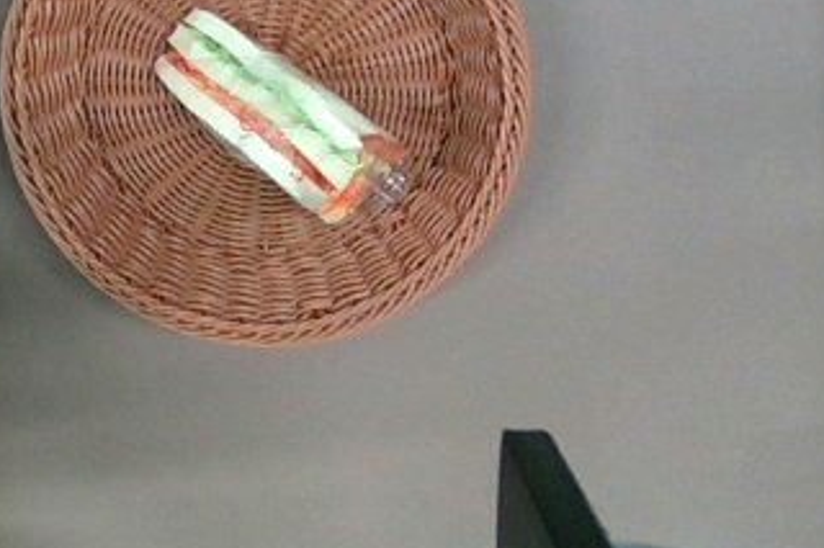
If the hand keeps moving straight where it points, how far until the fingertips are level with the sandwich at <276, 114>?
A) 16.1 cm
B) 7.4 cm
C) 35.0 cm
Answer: C)
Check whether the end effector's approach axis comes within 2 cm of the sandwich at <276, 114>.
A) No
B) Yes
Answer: B)
